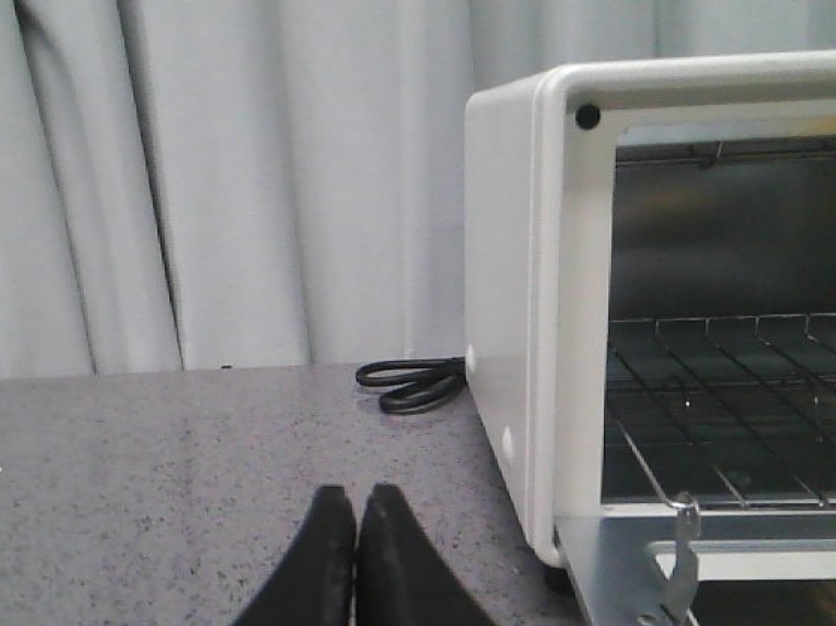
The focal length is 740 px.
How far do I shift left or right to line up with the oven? With respect to the gripper tips, the lateral displacement of the oven is 181mm to the right.
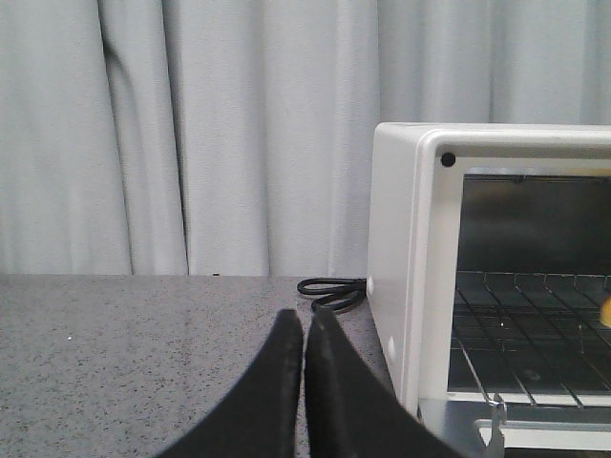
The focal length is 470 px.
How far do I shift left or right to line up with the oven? With respect to the gripper tips, the lateral displacement of the oven is 169mm to the right.
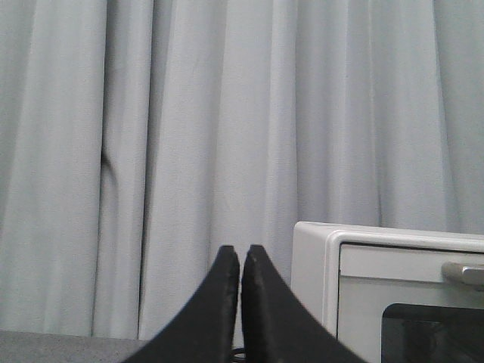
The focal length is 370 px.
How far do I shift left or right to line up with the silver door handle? With respect to the gripper tips, the lateral displacement of the silver door handle is 165mm to the right.
